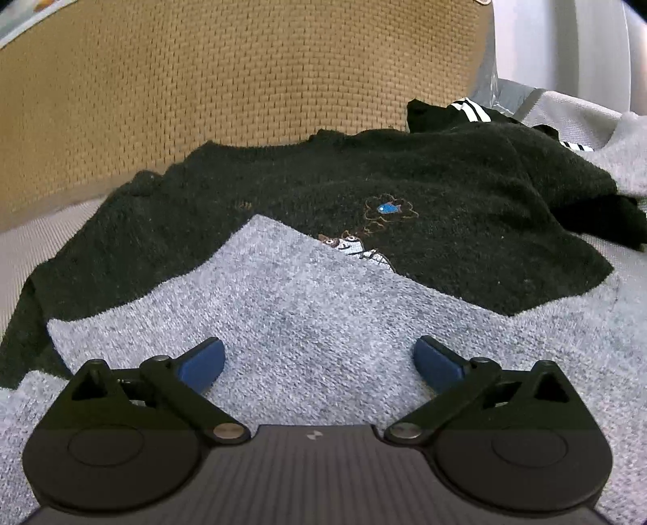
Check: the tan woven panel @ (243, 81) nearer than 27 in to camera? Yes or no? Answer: yes
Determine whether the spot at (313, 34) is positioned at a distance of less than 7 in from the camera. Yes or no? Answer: no
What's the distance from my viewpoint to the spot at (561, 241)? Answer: 6.6 in
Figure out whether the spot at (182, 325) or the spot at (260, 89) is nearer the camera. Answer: the spot at (182, 325)
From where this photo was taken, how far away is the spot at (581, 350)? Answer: 3.8 in
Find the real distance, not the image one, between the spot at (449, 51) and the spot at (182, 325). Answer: 25.7 in
